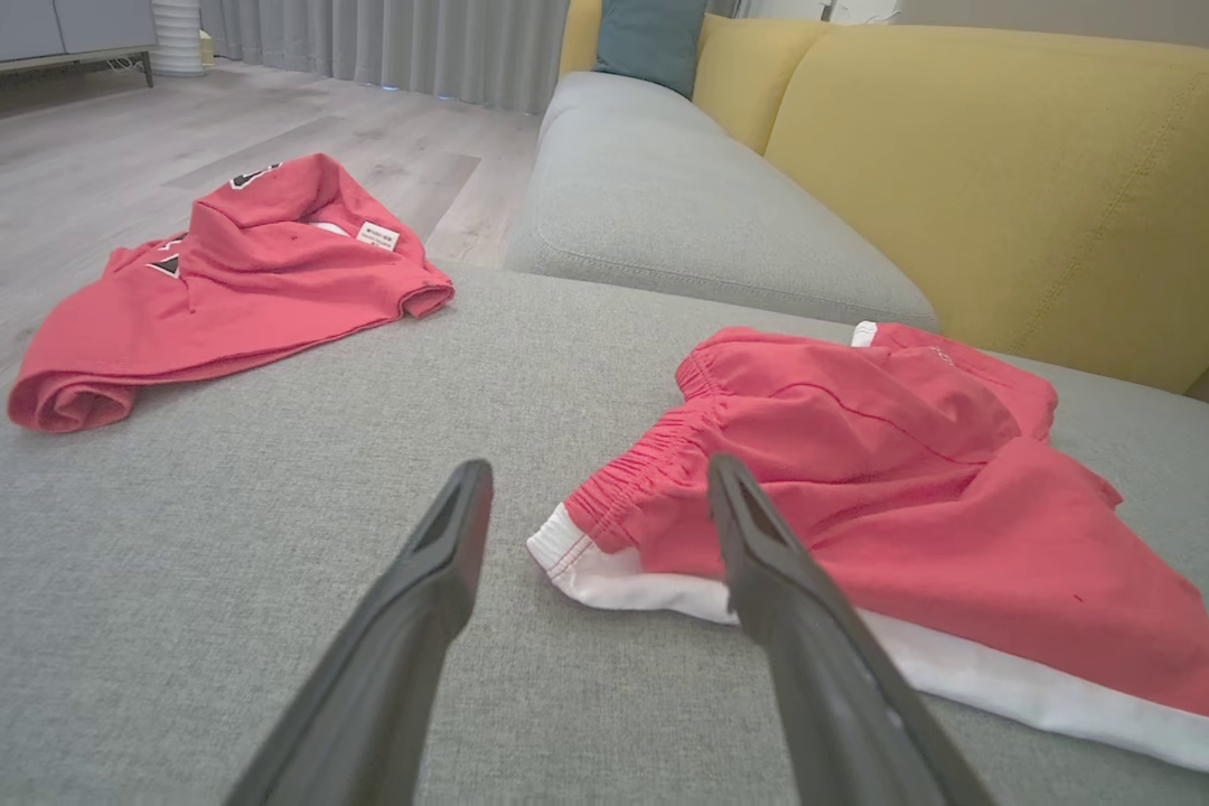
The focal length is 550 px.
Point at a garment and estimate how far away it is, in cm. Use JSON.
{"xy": [296, 266], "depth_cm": 36.3}
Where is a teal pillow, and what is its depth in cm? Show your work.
Location: (648, 31)
Endpoints: (598, 33), (697, 49)
Size in the image = sqrt((697 - 598)^2 + (49 - 33)^2) = 100 px
True size ≈ 43.9 cm
Depth = focal length * true size / size in the image = 550 * 43.9 / 100 = 241.4 cm
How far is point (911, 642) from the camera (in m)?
0.212
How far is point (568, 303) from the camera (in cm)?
40.8
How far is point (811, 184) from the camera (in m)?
1.210
